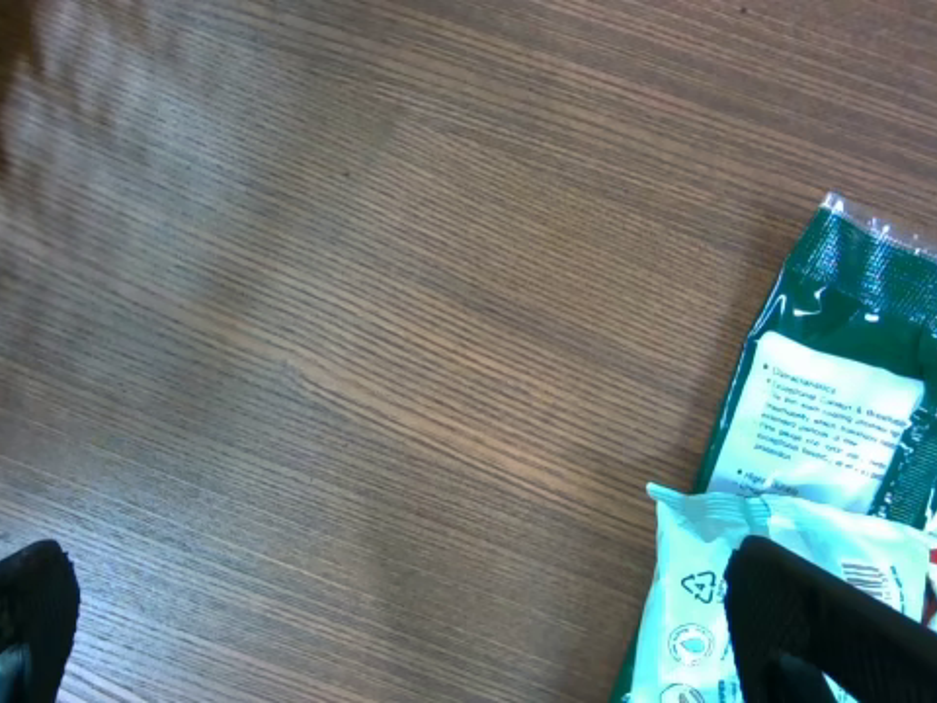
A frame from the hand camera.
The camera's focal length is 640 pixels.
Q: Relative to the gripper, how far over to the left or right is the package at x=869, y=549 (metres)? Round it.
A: From here, 0.14 m to the right.
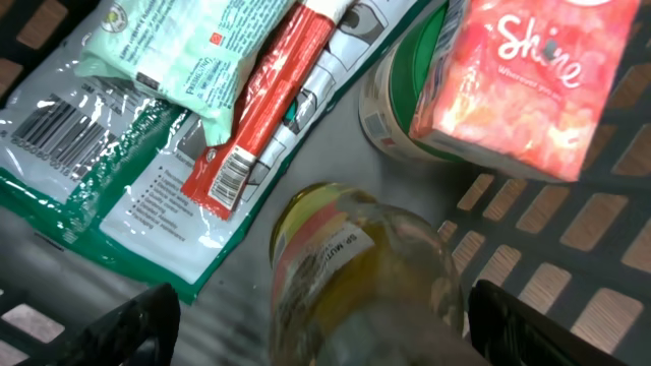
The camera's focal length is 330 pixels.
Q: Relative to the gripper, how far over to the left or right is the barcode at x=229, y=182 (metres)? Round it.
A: From here, 0.05 m to the left.
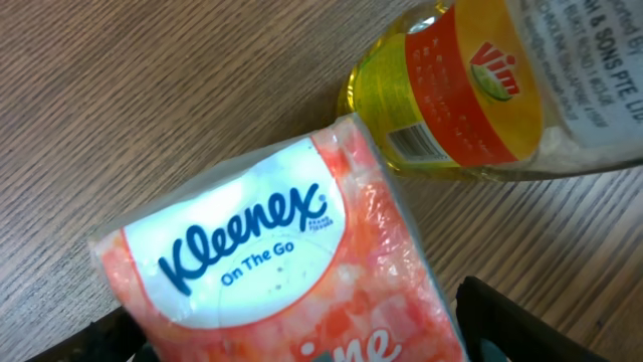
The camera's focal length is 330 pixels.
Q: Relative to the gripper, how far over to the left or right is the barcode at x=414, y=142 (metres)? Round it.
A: From here, 0.03 m to the right.
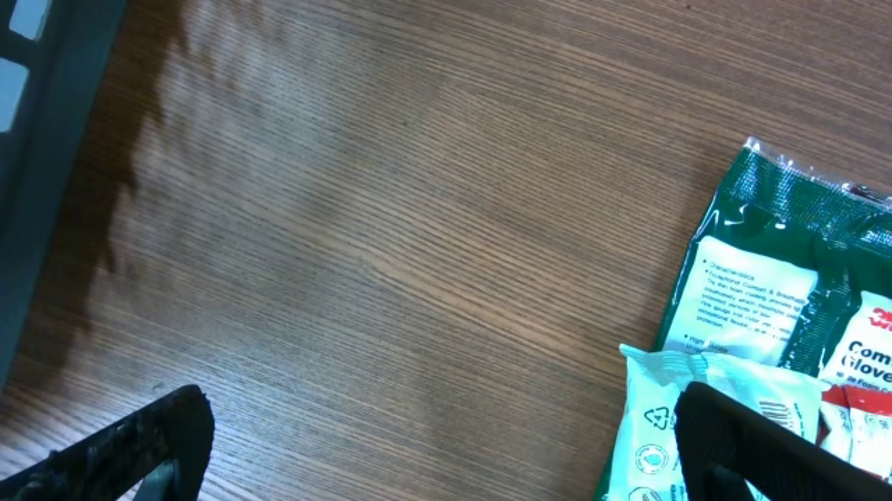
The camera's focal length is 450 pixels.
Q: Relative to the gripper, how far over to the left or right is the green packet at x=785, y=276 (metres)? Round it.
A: From here, 0.15 m to the right.
